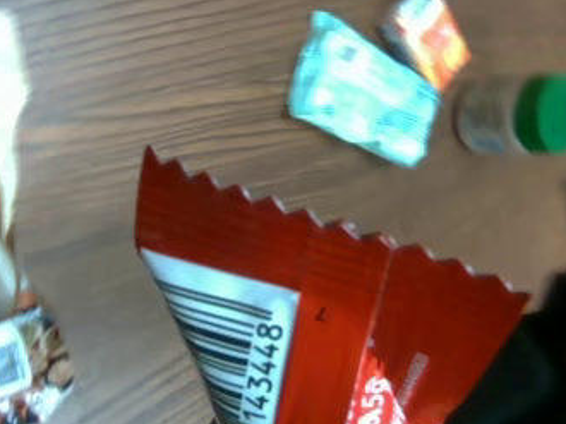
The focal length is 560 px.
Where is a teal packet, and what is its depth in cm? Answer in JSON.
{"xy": [361, 96], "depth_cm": 41.6}
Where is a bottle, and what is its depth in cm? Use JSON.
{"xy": [517, 112], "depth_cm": 45.5}
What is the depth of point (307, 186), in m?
0.423
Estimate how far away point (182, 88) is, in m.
0.358
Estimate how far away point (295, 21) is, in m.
0.399
